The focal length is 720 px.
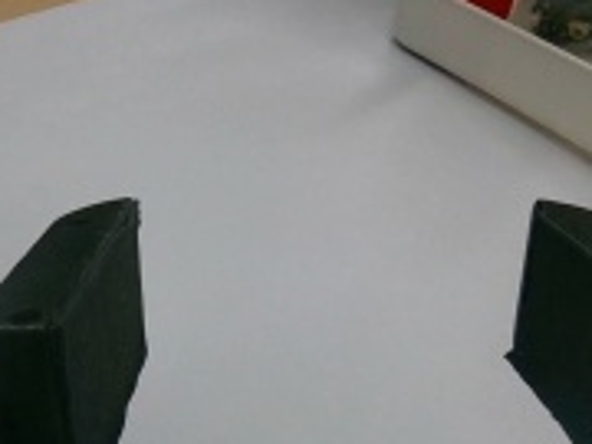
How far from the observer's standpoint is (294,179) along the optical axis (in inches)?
14.23

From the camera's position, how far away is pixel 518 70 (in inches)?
16.63

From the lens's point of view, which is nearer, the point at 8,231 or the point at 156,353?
the point at 156,353

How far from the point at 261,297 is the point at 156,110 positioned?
0.138 meters

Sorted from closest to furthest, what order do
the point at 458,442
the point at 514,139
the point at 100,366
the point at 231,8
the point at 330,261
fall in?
the point at 100,366 → the point at 458,442 → the point at 330,261 → the point at 514,139 → the point at 231,8

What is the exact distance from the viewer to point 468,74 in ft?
1.471

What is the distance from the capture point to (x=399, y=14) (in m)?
0.463

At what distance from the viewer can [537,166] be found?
40.7 cm

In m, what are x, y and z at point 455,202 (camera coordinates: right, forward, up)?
(0.082, 0.369, 0.010)

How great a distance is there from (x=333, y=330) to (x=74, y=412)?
219 mm

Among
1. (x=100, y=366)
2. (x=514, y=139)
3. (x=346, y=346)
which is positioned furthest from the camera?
(x=514, y=139)

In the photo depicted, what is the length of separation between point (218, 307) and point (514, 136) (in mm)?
227

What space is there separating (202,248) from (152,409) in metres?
0.085

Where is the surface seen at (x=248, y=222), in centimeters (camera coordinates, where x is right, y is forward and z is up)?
(-2.2, 33.1, 0.0)

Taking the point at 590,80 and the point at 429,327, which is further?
the point at 590,80

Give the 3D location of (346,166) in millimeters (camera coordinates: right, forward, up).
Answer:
(27, 377, 28)

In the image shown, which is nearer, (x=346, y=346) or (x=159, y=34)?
(x=346, y=346)

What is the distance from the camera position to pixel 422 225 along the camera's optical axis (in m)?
0.351

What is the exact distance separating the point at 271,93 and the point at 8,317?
0.350 meters

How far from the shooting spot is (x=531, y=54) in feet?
1.345

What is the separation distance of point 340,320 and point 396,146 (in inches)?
5.36

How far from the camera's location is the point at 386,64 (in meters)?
0.464

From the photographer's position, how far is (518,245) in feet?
1.158
